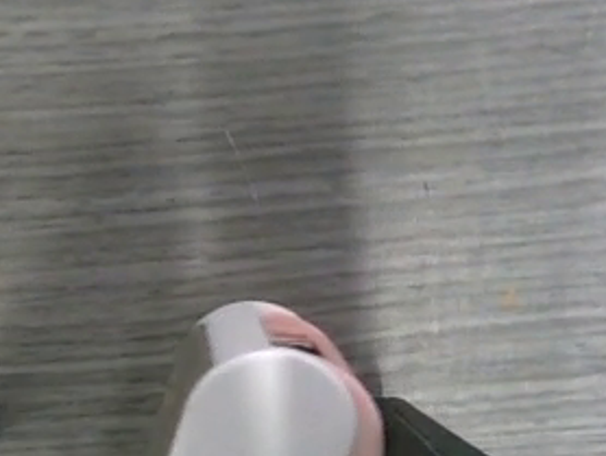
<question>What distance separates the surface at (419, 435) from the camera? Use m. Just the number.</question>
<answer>0.12</answer>
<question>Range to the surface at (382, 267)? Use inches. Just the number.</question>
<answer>6</answer>
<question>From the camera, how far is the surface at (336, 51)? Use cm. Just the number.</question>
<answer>14</answer>
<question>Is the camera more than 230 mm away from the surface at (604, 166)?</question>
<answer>Nope</answer>
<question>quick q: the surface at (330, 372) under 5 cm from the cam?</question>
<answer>Nope</answer>
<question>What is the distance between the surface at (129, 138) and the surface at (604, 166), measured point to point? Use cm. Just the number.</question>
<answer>8</answer>
